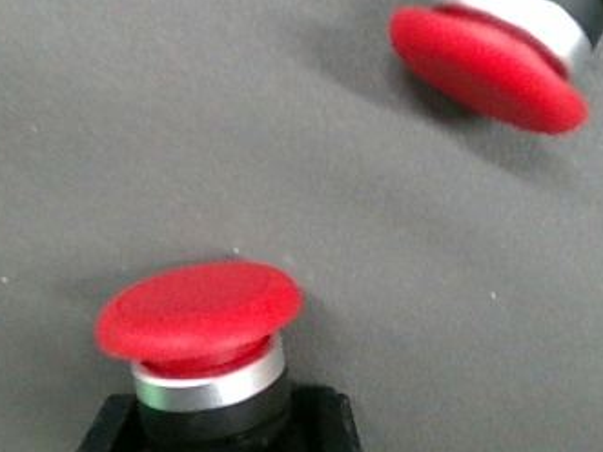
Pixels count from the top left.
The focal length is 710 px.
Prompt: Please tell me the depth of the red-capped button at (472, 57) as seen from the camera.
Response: 0.117 m

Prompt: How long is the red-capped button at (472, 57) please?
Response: 0.036 m

